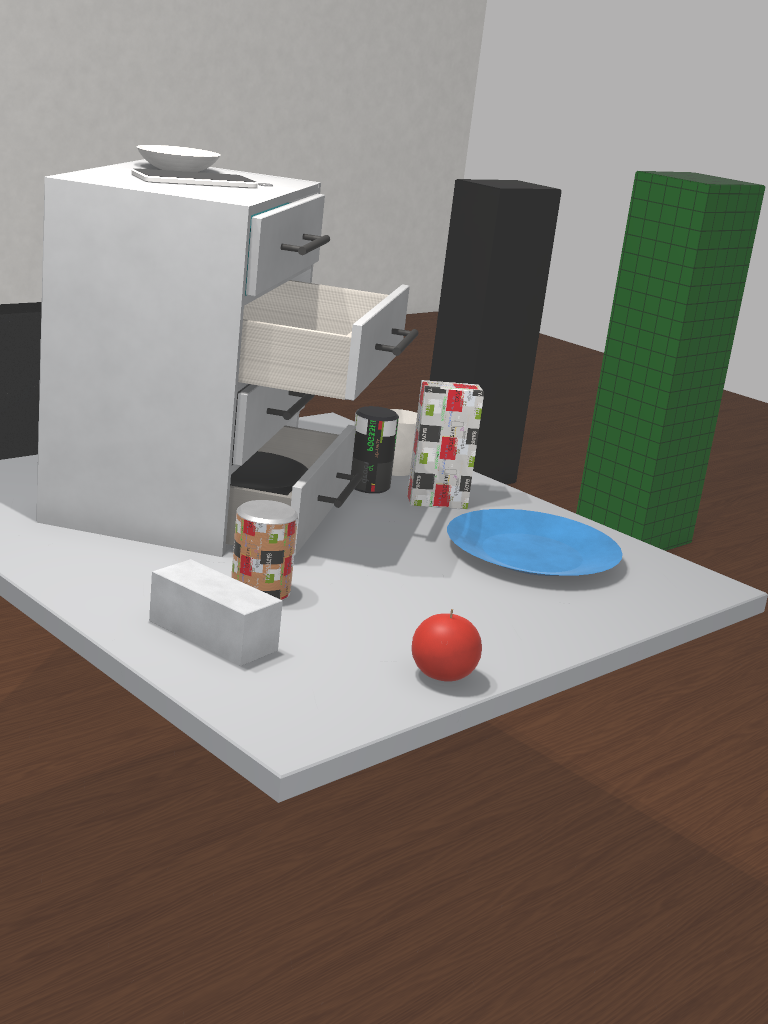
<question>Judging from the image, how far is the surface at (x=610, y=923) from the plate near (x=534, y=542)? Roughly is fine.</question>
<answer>80 centimeters.</answer>
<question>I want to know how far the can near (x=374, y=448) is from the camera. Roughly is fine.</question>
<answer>198 centimeters.</answer>
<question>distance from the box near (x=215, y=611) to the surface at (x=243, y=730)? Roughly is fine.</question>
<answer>18 centimeters.</answer>
